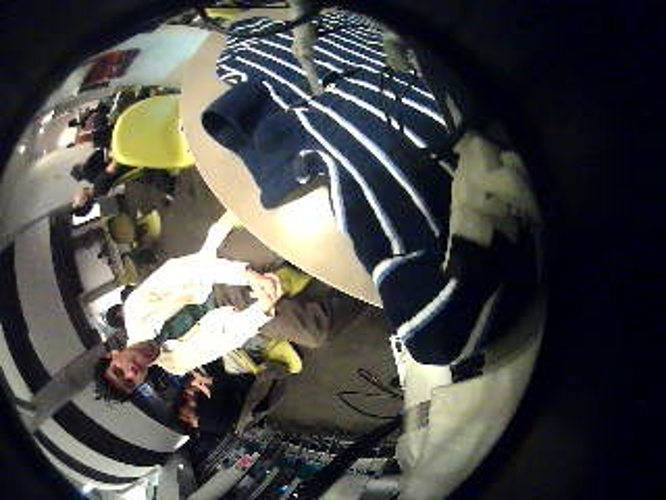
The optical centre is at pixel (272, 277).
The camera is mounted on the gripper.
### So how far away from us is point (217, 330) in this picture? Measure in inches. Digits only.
25.4

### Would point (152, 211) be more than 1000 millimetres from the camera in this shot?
Yes.

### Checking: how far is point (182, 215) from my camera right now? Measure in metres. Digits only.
1.632

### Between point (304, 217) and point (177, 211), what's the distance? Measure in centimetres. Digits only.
202.3

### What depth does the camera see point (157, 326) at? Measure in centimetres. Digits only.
50.1

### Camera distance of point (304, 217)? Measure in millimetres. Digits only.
191

